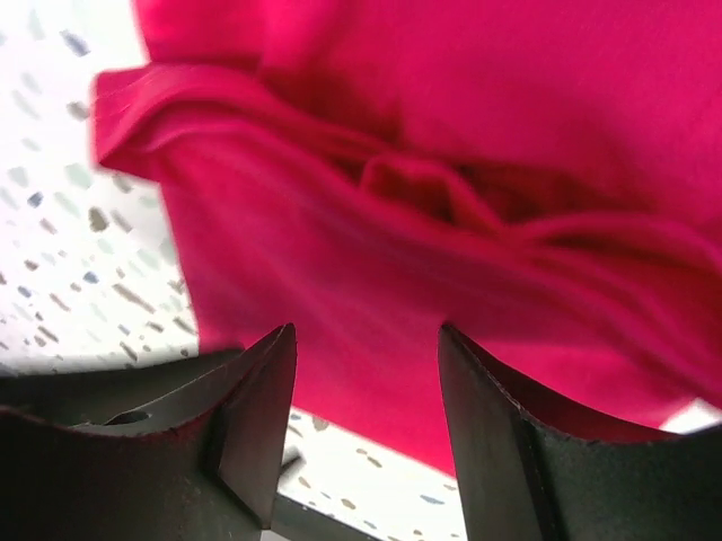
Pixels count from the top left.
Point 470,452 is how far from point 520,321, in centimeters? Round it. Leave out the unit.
6
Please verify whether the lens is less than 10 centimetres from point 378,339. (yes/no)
No.
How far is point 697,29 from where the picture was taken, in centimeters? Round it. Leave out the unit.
8
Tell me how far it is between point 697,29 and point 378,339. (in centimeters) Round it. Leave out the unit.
13
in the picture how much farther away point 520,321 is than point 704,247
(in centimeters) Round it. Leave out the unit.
4
